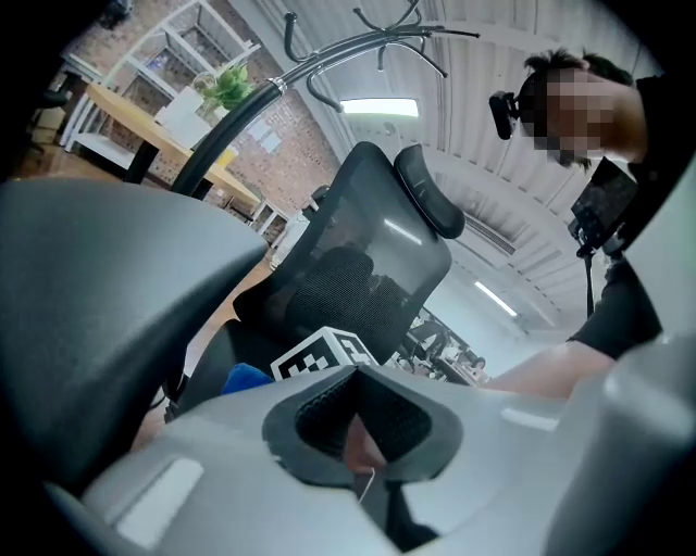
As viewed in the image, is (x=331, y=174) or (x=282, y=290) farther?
(x=331, y=174)

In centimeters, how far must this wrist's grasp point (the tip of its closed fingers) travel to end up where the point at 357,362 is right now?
2.6

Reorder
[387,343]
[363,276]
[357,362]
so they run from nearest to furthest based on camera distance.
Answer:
[357,362] < [363,276] < [387,343]

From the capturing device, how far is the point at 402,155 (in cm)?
37.4

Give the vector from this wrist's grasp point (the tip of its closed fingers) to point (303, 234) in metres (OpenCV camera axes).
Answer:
(-0.105, -0.147, 0.209)

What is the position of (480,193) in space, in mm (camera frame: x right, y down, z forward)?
(1903, -1282, 1902)

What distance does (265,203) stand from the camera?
2527 mm

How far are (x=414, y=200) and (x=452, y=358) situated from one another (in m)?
3.776

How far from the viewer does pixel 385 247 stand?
0.419m

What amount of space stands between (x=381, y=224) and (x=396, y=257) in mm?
103

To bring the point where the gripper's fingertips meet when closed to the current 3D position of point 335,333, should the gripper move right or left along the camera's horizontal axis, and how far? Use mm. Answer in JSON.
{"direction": "left", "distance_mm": 23}

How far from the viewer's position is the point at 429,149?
1916mm

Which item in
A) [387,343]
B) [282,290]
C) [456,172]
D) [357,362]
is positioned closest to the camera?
[357,362]

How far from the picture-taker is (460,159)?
1693 millimetres

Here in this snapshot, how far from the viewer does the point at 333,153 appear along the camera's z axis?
9.387ft

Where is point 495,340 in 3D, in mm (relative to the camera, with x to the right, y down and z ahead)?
(3371, 1427, 2998)

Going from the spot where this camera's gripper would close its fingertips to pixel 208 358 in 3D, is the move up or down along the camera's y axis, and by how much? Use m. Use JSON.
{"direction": "down", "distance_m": 0.083}

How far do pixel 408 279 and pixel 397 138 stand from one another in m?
2.817

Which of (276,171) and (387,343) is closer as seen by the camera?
(387,343)

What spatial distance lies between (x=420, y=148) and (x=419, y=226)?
240mm

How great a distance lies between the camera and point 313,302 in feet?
1.183

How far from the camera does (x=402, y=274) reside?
464 millimetres

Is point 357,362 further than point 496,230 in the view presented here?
No

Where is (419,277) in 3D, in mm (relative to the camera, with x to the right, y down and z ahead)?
(214, -8, 499)

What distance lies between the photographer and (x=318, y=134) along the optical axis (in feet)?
7.868

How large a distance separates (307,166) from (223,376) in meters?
3.456

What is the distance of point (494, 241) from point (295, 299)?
2.894 meters
